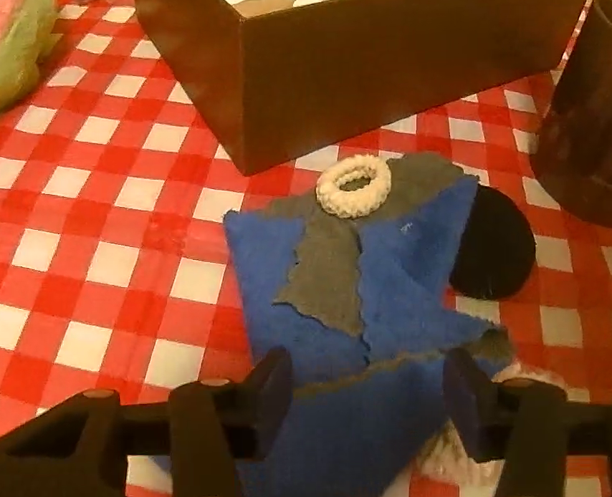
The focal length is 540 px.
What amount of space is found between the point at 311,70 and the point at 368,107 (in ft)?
0.230

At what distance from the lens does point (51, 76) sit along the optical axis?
404mm

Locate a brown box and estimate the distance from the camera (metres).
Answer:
(385,62), 0.333 metres

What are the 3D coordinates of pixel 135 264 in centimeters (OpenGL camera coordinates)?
(-10.2, -1.0, -30.6)

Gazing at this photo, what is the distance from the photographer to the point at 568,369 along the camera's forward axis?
0.911 feet

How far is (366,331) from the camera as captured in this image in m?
0.264

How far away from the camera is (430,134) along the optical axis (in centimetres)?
38.9

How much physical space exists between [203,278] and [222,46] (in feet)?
0.439

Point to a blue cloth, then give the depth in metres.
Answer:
(385, 268), 0.284 metres

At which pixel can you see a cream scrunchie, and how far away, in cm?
(353, 188), 34.4 cm

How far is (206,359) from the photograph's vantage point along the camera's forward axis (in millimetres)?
275

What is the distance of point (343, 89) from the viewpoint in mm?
334

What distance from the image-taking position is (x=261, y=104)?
0.306m

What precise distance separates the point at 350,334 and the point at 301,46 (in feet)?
0.527

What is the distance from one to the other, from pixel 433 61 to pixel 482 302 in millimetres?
177

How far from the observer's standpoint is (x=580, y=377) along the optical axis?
275 mm

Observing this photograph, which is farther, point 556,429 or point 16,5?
point 16,5

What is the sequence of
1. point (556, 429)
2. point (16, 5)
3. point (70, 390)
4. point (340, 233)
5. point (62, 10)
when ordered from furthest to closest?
point (62, 10)
point (16, 5)
point (340, 233)
point (70, 390)
point (556, 429)

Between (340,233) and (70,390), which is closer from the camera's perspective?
(70,390)

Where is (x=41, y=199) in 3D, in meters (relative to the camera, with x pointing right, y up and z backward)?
(-0.179, 0.031, -0.328)
